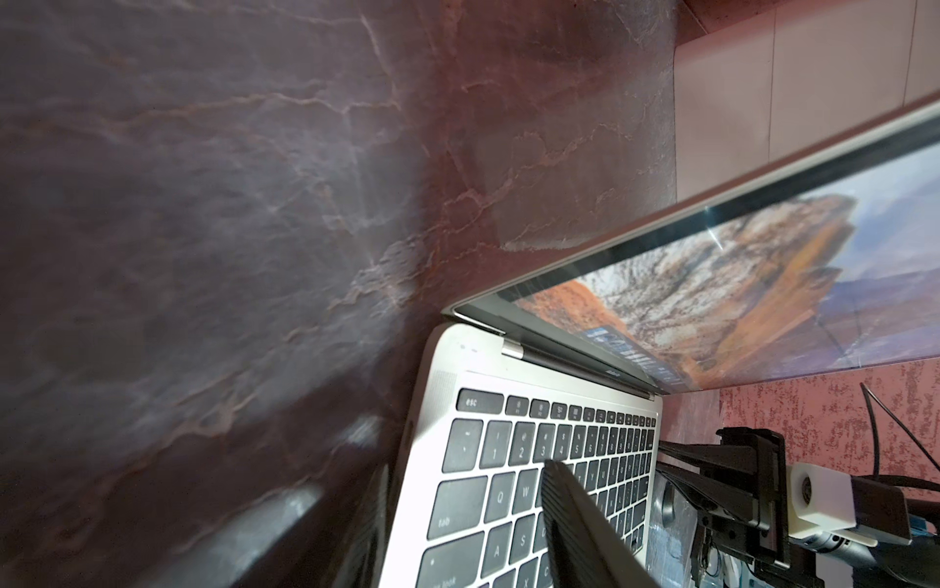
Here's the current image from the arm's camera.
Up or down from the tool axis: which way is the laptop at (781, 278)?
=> up
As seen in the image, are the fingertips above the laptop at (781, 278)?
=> no
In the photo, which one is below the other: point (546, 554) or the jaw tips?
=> point (546, 554)
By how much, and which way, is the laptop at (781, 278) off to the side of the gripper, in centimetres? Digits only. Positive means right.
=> +8.7
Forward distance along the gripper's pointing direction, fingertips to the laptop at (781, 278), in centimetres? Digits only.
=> 2.0
